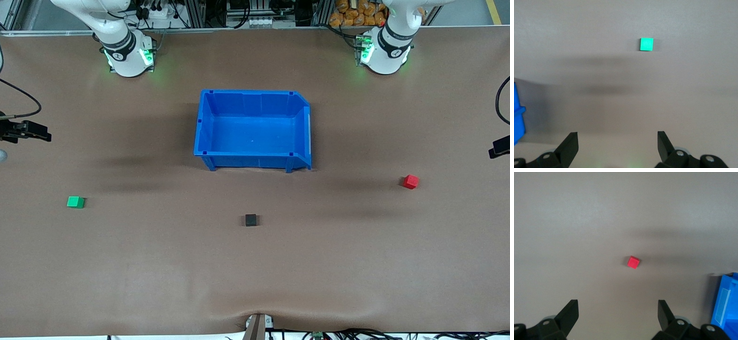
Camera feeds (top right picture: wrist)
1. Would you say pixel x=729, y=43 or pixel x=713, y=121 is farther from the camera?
Pixel x=713, y=121.
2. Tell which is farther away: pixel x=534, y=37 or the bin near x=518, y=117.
The bin near x=518, y=117.
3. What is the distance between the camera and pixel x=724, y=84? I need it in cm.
About 44.9 centimetres.
